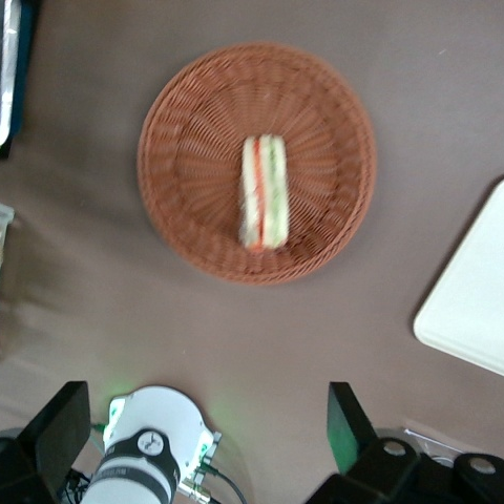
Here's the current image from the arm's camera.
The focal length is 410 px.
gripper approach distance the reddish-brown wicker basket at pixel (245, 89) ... 386 mm
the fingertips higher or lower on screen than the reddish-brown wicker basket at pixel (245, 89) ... Lower
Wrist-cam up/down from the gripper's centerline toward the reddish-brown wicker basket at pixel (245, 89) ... Up
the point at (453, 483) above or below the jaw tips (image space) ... Below
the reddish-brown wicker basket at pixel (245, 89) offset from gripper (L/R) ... Right: 18 mm
